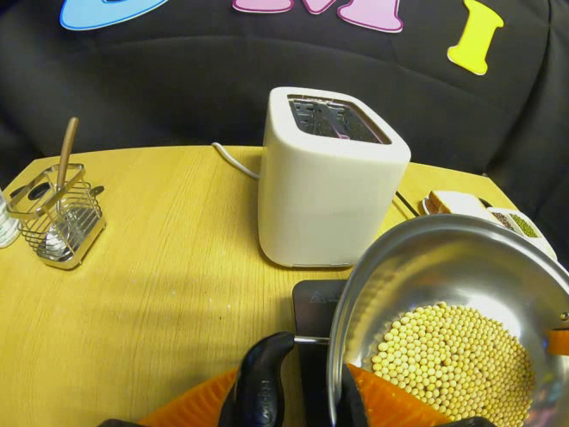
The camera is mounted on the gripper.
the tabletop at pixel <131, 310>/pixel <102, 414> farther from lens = tabletop at pixel <131, 310>
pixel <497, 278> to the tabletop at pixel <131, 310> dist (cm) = 37.7
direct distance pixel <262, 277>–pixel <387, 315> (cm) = 14.6
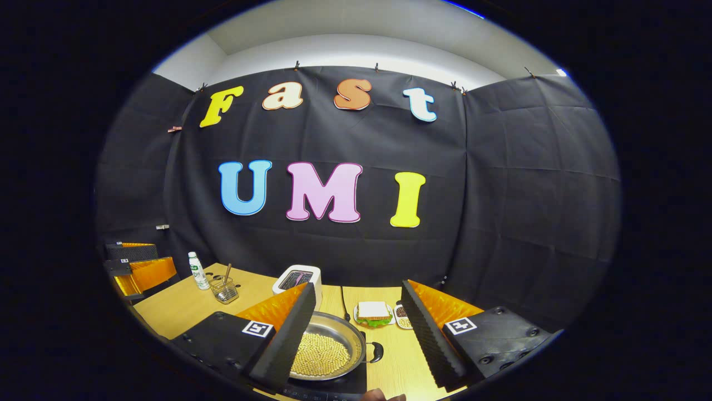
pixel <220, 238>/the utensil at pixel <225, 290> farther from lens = pixel <220, 238>
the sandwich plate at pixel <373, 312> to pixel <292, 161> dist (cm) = 83.6
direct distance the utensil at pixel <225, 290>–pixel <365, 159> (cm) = 95.4
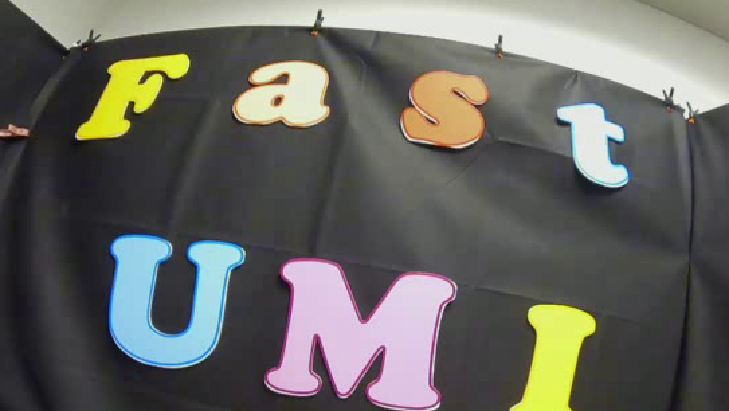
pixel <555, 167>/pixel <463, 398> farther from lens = pixel <555, 167>
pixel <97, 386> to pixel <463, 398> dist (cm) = 83.5
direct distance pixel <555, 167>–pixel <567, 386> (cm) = 60.9
